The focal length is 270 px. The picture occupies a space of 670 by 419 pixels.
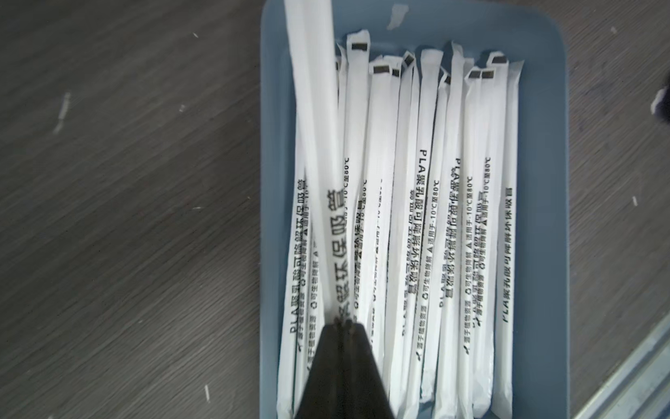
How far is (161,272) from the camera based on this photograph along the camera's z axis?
16.2 centimetres

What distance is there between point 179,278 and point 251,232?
48 millimetres

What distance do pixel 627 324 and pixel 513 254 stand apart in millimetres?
143

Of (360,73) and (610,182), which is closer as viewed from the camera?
(360,73)

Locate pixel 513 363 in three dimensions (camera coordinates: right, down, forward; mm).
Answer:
(129, 103, 203)

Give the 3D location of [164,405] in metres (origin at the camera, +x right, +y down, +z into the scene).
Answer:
(-0.100, 0.107, 0.168)

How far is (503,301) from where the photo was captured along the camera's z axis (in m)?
0.195

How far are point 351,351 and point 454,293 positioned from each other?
0.446 ft

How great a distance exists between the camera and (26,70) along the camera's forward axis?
5.60 inches

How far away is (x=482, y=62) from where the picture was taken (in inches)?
7.28

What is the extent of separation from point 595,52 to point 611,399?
0.270 meters

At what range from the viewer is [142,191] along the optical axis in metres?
0.157

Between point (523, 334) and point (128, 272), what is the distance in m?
0.259

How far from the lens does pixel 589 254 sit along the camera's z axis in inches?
8.79

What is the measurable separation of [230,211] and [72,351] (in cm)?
10.9

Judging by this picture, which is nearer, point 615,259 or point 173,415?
point 173,415

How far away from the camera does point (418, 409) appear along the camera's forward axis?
7.45 inches

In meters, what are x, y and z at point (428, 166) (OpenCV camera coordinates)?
(0.064, -0.028, 0.183)

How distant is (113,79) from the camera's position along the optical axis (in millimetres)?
150

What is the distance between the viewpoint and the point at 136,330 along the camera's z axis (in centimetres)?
16.2

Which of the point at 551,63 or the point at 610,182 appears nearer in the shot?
the point at 551,63
